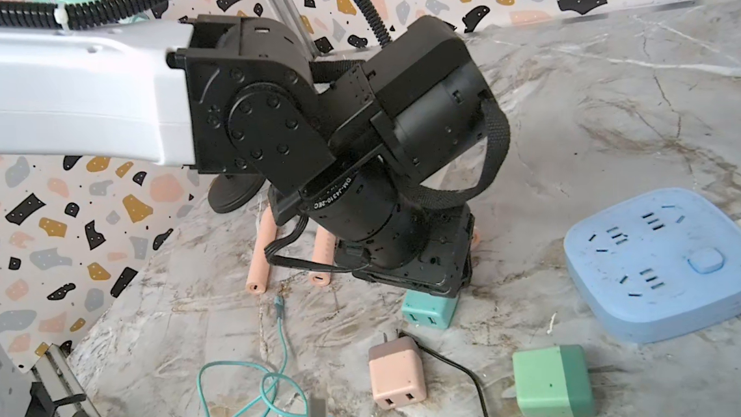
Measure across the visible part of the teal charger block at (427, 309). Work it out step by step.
Actual size: about 4.4 cm
Edge pixels: (402, 306), (454, 313)
Size in the image = sqrt((454 - 402)^2 + (313 - 306)^2) = 52 px
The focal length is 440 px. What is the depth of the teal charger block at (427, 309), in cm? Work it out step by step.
Distance = focal length * actual size / size in the image = 440 * 4.4 / 52 = 37.2 cm
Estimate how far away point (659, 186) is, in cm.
36.6
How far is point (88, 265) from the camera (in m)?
0.75
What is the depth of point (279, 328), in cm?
49.0
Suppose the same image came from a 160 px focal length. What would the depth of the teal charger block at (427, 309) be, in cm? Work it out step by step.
Distance = focal length * actual size / size in the image = 160 * 4.4 / 52 = 13.5 cm
